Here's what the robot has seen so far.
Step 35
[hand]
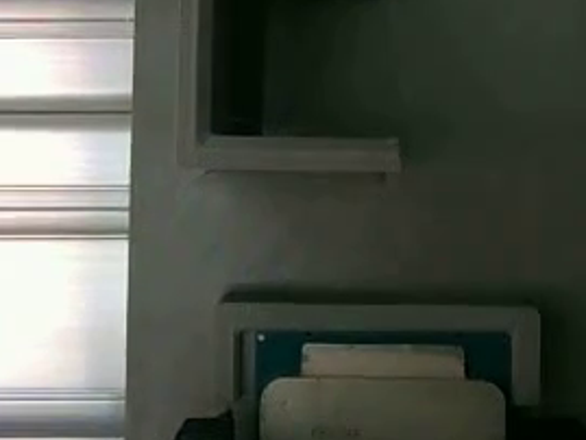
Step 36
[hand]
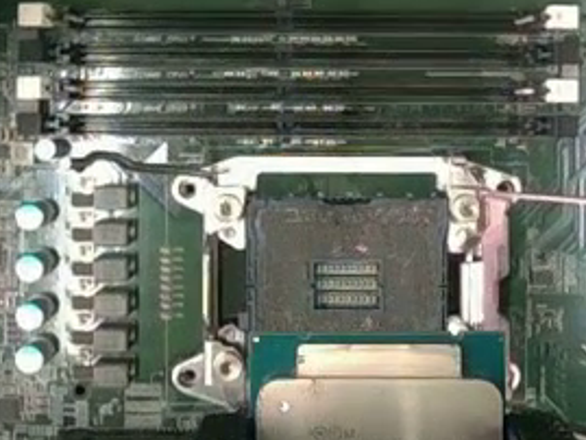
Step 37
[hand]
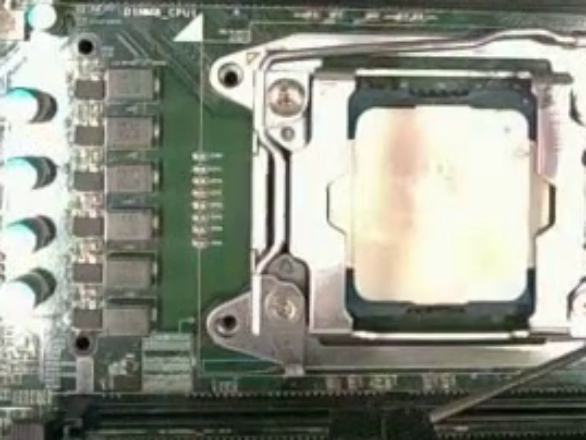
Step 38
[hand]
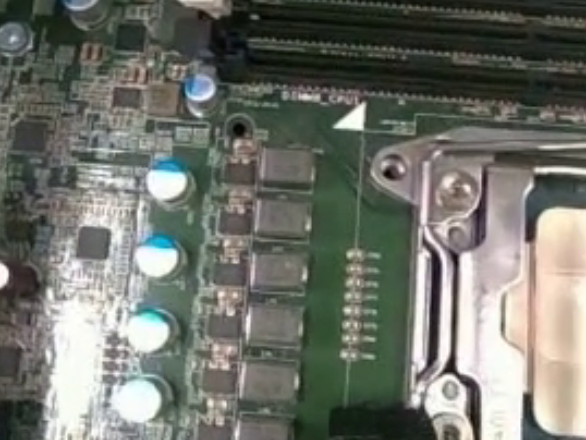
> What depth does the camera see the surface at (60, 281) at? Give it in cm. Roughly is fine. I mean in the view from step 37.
20
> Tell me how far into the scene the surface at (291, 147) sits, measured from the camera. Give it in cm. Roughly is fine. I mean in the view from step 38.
18
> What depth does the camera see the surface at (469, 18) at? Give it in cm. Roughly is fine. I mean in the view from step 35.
16
